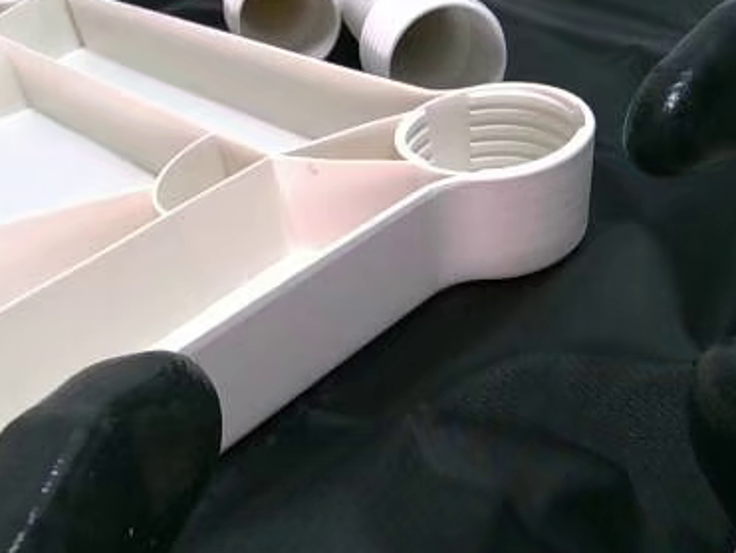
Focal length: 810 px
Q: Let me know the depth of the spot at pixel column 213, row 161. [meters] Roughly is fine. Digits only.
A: 0.25
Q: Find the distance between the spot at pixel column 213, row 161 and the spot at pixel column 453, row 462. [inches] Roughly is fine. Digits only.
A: 5
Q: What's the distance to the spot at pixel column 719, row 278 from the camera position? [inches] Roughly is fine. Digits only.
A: 8
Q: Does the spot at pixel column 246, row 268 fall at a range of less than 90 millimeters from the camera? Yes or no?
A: no
